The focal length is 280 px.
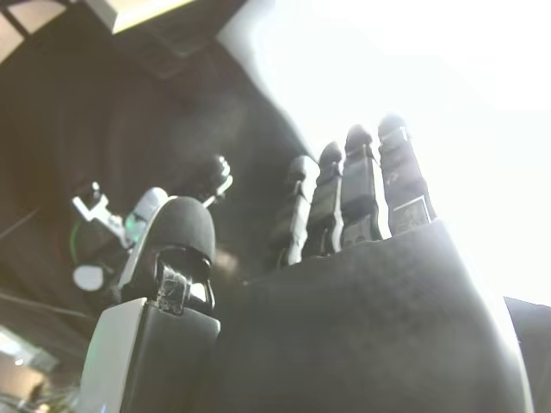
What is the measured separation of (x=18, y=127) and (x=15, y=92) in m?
0.096

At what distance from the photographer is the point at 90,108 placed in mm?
824

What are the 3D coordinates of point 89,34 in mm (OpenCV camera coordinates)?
(-574, -519, 778)

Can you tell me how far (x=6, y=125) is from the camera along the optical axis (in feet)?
2.530

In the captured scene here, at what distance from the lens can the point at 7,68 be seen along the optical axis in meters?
0.748

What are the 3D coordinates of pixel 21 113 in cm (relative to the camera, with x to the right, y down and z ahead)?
(-76.9, -29.9, 77.5)

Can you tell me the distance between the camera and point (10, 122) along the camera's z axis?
773 millimetres

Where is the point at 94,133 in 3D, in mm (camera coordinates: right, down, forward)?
(-601, -257, 845)

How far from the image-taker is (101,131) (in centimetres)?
84.9

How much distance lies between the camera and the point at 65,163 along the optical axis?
83.8 centimetres

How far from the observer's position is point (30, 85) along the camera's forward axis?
0.769 m

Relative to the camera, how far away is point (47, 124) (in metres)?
0.800

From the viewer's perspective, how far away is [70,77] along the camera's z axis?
2.593ft
